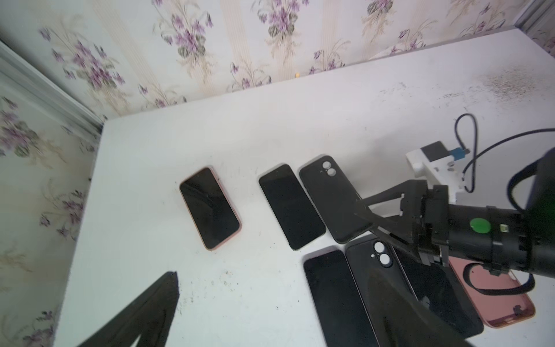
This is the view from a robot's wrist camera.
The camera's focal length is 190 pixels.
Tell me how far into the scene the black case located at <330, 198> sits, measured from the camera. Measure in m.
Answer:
0.365 metres
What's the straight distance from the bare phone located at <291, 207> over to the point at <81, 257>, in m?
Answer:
0.409 metres
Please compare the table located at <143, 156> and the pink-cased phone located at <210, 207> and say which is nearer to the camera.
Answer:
the pink-cased phone
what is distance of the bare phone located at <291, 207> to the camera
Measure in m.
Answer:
0.362 metres
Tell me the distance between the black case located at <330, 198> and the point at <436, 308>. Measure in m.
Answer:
0.207 metres
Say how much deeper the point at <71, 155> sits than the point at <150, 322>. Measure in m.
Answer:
0.394 metres
